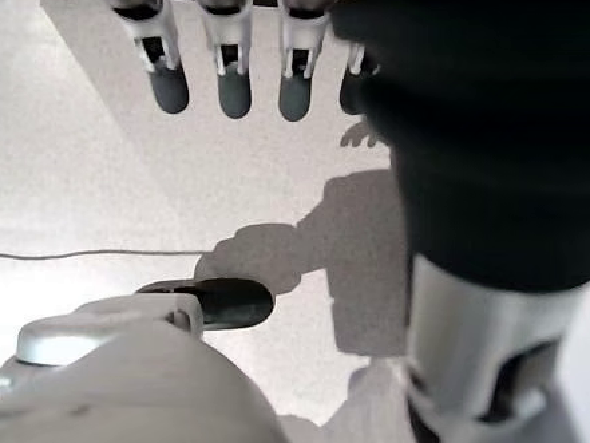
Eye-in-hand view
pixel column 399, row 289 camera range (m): 0.652
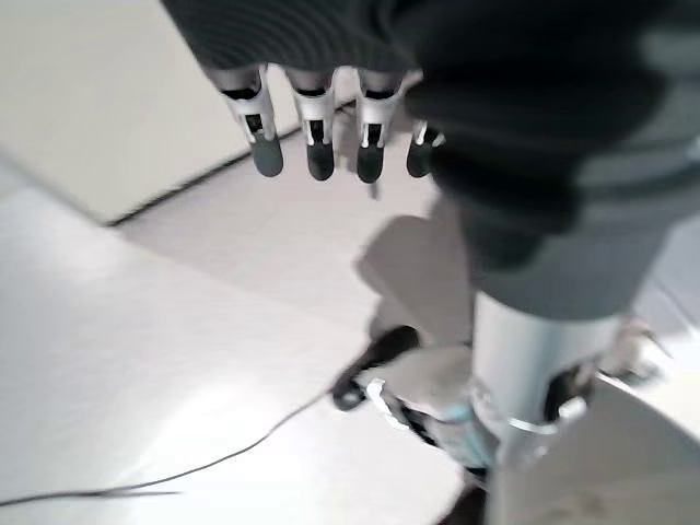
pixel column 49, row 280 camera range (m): 0.602
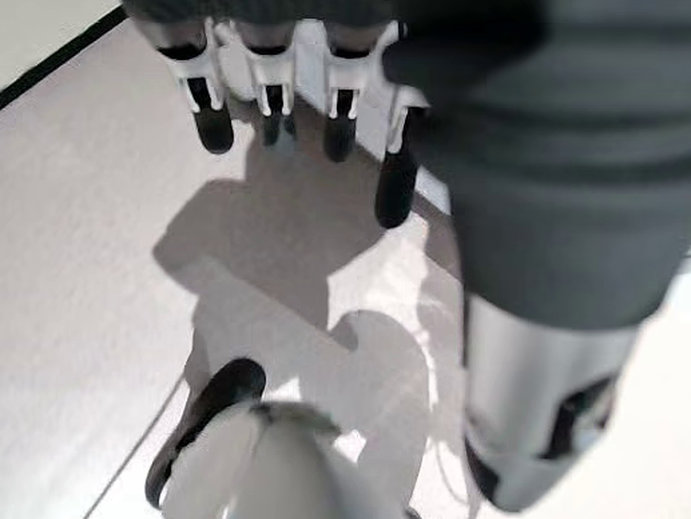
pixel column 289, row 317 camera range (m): 0.611
